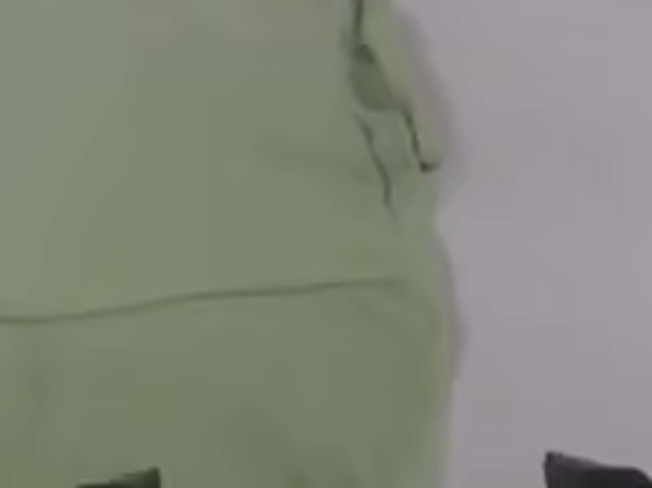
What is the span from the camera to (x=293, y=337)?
0.339 meters

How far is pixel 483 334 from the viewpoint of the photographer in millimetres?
350

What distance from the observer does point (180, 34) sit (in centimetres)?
55.1

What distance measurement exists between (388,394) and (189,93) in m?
0.231

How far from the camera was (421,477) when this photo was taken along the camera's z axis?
0.955 feet

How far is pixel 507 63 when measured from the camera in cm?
54.1

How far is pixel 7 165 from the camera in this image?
42.8 cm

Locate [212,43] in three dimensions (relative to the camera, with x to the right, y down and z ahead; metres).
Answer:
(-0.062, -0.109, 0.542)

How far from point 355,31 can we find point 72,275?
0.263 meters

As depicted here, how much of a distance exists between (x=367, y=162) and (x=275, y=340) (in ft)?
0.429

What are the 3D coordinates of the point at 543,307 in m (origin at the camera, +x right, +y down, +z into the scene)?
(0.081, 0.024, 0.365)

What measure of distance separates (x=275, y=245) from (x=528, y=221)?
108mm

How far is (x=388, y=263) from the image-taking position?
0.380 meters

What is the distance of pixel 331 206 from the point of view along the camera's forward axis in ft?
1.345

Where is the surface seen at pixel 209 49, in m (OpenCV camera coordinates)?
(-0.062, -0.104, 0.535)

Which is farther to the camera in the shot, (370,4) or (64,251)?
(370,4)

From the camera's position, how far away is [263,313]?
1.147 ft

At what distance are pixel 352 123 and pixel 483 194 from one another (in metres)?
0.079

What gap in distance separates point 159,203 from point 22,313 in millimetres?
87
